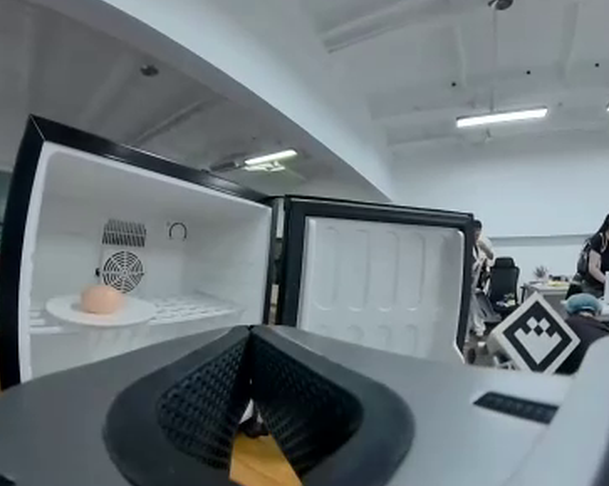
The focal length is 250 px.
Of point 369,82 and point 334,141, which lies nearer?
point 334,141

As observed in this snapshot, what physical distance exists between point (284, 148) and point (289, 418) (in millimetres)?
4493

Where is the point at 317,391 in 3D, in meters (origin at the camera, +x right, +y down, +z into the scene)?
(0.005, 0.044, 0.073)

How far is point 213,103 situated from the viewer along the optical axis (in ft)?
9.07

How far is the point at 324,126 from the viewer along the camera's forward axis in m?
2.34

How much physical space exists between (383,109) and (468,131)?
1626 millimetres

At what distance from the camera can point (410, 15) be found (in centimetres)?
190.9

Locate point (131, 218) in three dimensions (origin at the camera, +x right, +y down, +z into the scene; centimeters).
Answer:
(-33.2, -3.9, 41.7)

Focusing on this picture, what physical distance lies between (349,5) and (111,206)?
298.0 cm

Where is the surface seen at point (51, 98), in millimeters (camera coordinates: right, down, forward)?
(-3321, -1868, 1960)

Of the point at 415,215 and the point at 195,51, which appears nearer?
the point at 415,215

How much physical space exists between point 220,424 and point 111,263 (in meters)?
0.44

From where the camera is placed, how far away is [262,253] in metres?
0.47

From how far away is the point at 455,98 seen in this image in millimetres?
3264

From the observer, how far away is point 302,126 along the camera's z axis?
6.497 ft

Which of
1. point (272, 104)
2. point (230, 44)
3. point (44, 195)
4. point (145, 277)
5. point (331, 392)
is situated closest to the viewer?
point (331, 392)

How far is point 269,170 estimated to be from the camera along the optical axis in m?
4.83

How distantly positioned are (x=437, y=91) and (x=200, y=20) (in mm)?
3404

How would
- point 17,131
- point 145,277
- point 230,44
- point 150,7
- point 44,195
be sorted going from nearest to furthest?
point 44,195
point 145,277
point 150,7
point 230,44
point 17,131

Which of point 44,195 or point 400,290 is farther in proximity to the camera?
point 400,290

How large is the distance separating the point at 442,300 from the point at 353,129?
115.12 inches

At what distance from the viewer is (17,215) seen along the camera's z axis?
0.442 ft

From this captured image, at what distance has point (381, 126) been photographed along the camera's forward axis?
4.00m
